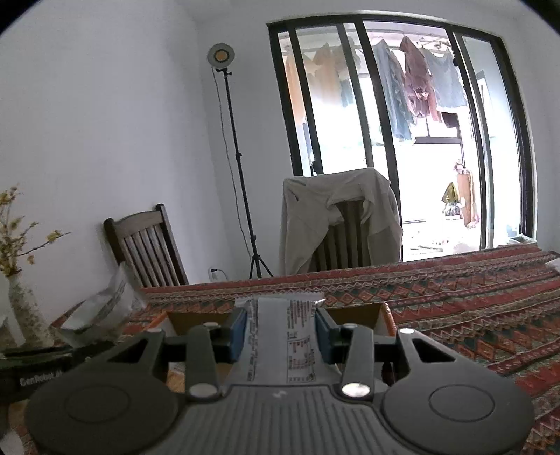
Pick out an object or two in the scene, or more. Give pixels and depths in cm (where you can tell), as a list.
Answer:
- light stand (238, 158): 160.6 cm
- flat white snack packet (283, 336)

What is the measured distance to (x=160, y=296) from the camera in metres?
0.632

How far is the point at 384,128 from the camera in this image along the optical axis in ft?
5.652

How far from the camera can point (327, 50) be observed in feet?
5.910

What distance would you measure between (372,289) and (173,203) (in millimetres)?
1163

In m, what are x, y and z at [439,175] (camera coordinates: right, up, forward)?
(2.258, 1.098, 3.109)

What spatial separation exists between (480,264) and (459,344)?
1.055 feet

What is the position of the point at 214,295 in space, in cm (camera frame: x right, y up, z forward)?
(-15.9, -10.1, 59.8)

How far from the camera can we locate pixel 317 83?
1.825 meters

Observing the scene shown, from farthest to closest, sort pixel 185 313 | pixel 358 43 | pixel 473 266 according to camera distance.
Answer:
pixel 358 43 > pixel 473 266 > pixel 185 313

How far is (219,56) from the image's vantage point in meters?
1.319

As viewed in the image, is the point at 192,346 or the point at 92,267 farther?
the point at 92,267

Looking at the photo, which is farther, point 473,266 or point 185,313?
point 473,266

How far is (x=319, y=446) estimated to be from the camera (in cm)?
3.9

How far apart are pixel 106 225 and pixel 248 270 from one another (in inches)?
52.98

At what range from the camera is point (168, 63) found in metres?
1.196

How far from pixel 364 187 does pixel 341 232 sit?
22.4 cm

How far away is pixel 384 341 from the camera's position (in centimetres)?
8.8
